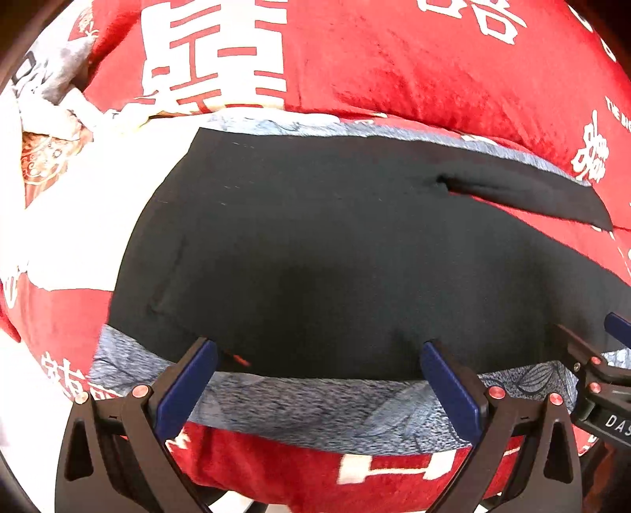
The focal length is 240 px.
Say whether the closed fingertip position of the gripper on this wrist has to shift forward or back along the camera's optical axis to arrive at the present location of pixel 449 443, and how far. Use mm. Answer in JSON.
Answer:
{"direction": "back", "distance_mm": 22}

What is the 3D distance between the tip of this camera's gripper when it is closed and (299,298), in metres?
0.029

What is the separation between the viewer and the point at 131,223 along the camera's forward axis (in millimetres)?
212

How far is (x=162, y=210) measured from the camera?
0.192m

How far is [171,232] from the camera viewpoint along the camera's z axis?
0.590 ft

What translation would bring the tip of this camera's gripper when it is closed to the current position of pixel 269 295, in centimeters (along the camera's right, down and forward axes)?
(-3.1, -1.7, 2.4)

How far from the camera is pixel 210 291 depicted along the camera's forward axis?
157 mm

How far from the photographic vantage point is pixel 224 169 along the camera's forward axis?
0.738ft

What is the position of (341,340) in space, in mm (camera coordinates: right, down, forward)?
(14, 43, 140)

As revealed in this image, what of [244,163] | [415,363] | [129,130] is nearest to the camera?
[415,363]

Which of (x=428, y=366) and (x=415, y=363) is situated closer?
(x=428, y=366)

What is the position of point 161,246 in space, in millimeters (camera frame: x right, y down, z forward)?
(-129, -18, 173)

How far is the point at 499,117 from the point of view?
0.276 meters

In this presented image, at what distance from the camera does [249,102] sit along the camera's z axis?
1.197 feet

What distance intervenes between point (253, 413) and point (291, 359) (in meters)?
0.041

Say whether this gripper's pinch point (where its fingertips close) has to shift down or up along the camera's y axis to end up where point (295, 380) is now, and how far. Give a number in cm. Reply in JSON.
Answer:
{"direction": "down", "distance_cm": 3.1}

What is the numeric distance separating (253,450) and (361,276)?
13.4 cm

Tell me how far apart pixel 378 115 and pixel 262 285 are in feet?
1.200

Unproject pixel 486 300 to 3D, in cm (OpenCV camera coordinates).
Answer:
(12.3, 2.4, 14.6)

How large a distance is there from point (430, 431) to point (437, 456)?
2.7 centimetres

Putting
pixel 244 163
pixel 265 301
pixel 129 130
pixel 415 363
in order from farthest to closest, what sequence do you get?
pixel 129 130
pixel 244 163
pixel 265 301
pixel 415 363

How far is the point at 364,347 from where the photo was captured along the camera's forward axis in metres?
0.138

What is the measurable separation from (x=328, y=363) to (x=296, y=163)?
191 millimetres

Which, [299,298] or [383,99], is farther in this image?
[383,99]

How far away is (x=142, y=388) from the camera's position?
0.065 meters

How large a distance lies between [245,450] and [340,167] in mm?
250

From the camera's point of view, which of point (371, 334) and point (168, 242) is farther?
point (168, 242)
